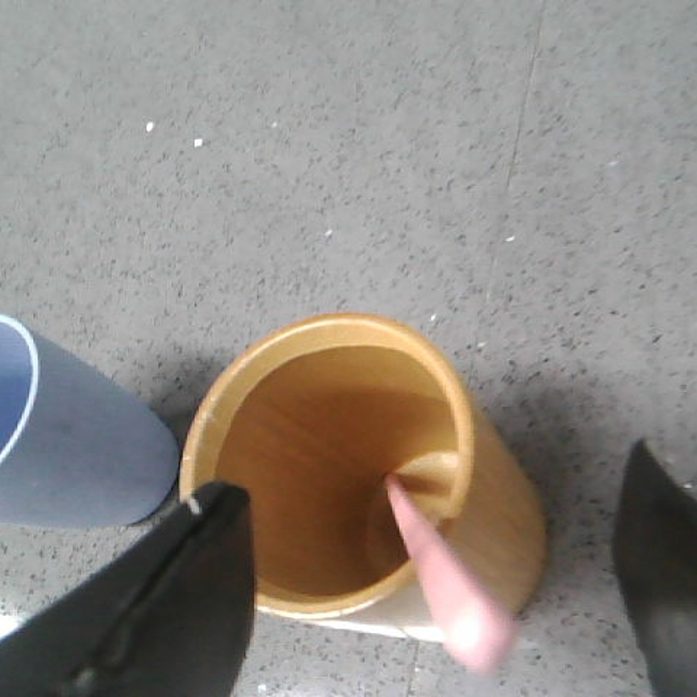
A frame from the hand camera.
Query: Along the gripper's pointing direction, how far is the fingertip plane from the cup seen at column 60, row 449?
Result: I'd say 13.9 cm.
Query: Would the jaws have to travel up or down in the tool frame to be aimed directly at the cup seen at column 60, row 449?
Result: Shift down.
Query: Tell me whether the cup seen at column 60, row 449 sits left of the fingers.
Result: Yes.
